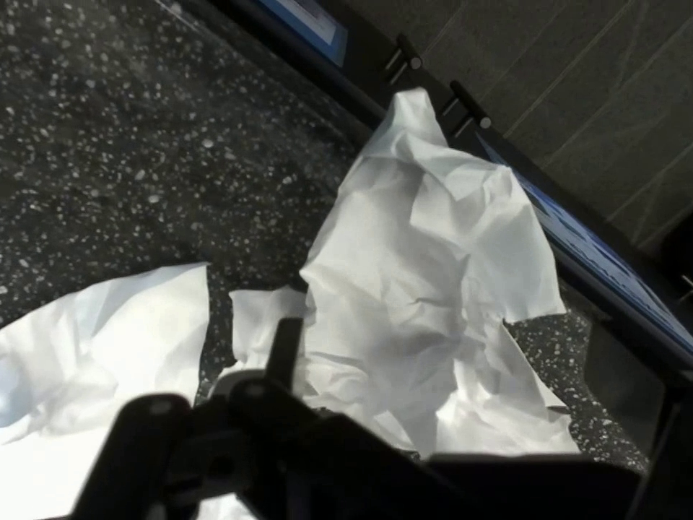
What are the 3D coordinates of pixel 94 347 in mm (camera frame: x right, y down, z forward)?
(-97, 34, 204)

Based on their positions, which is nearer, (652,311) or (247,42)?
(247,42)

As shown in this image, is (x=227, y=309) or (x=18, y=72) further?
(x=227, y=309)

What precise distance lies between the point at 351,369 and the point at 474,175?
0.079 metres

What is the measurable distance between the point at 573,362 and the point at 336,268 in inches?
4.96

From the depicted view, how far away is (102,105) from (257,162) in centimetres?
5.6

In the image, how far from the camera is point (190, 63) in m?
0.178

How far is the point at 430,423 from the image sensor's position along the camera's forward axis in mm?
168

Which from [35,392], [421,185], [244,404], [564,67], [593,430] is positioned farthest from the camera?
[564,67]

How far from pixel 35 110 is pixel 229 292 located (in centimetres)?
9.6

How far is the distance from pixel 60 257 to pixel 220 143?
8.5 centimetres

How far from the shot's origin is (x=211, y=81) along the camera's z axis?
0.181 metres

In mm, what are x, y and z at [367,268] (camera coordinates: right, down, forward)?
(7, 3, 183)

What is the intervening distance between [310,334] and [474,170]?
0.079m

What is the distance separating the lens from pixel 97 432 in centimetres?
23.2

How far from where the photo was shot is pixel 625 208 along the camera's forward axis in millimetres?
1113

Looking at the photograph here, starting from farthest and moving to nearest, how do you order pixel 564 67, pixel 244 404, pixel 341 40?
pixel 564 67 > pixel 341 40 > pixel 244 404

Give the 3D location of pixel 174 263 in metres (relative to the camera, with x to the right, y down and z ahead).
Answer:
(-0.070, 0.001, 0.217)

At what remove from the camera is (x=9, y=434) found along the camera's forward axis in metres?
0.222

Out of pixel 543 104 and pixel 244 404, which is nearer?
pixel 244 404

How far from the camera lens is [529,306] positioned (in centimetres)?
17.4

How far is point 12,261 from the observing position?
0.712ft

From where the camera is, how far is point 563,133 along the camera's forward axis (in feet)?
3.421
